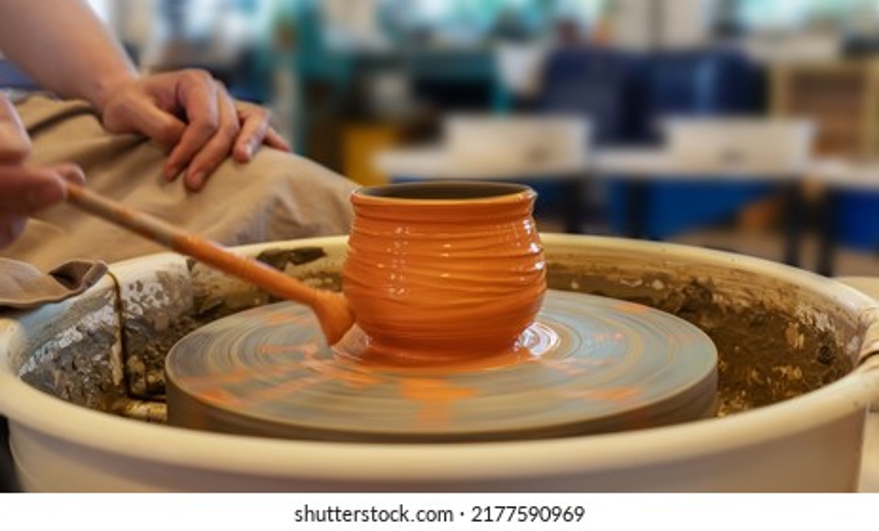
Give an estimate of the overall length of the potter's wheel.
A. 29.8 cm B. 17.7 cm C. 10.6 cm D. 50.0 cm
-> A
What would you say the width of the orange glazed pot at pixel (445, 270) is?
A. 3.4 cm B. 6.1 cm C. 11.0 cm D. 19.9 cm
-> C
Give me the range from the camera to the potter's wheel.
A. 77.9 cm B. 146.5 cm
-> A
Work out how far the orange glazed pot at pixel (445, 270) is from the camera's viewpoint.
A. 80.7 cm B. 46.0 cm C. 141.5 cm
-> A
